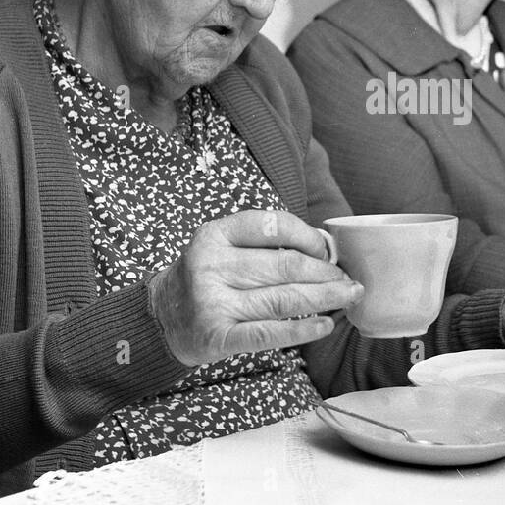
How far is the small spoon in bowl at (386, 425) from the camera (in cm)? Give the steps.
Opposite edges: (318, 403), (435, 446)
Actual size ≈ 10.2 cm
Size in pixels = sqrt((435 - 318)^2 + (446 - 403)^2) = 125 px
Focal length ≈ 1260 px
Depth = focal length * actual size / size in pixels = 1260 * 10.2 / 125 = 102.8 cm
